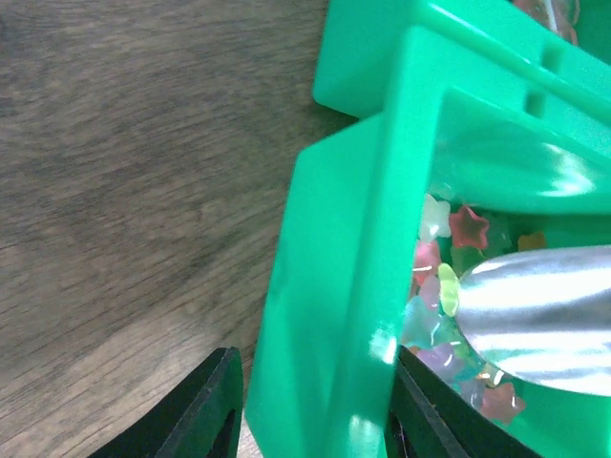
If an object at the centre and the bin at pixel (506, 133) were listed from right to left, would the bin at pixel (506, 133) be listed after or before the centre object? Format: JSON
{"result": "before"}
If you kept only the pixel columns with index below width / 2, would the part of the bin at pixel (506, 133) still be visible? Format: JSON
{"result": "no"}
